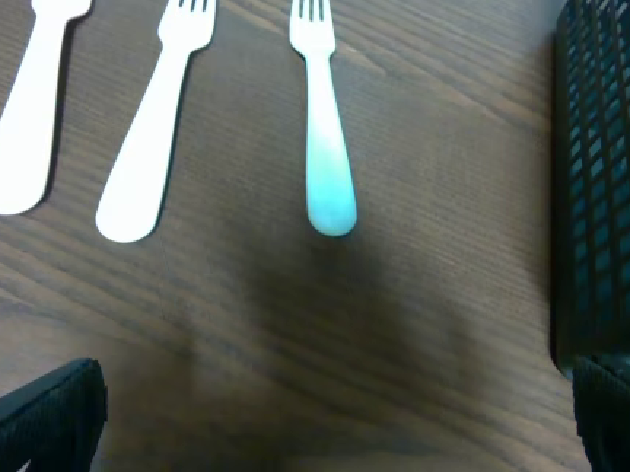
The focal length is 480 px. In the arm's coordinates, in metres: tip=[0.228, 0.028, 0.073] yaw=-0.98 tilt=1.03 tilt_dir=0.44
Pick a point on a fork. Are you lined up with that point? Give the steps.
Fork: at (133, 194)
Where the gripper would land if lowered straight down: (282, 430)
Offset right in the picture ≈ -0.070 m
Offset up in the picture ≈ 0.086 m
Picture right, in the arm's axes = (cos(yaw), sin(yaw)) = (cos(-0.98), sin(-0.98)) = (0.557, -0.830)
Picture up, in the arm's axes = (-sin(yaw), cos(yaw)) = (0.830, 0.557)
Move = offset right * picture right + offset up * picture up = -0.070 * (0.557, -0.830) + 0.086 * (0.830, 0.557) = (0.032, 0.106) m
Goal = tip + move = (0.228, 0.028) + (0.032, 0.106) = (0.260, 0.134) m
Length of the move = sqrt(0.032^2 + 0.106^2) = 0.111 m
Lined up (within 0.02 m)? 0.111 >= 0.02, so no
